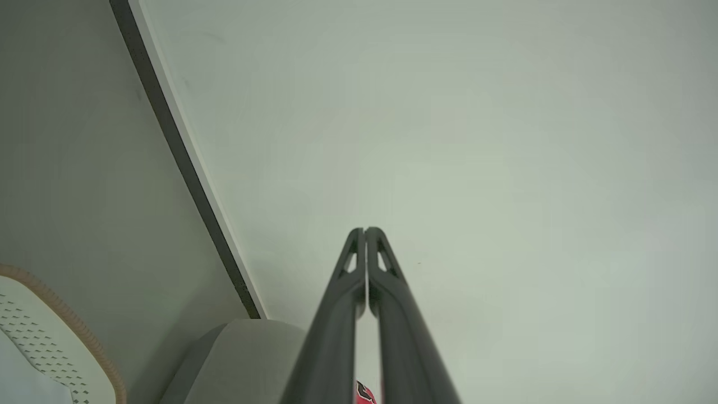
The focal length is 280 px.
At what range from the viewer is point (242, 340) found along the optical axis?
0.63 m
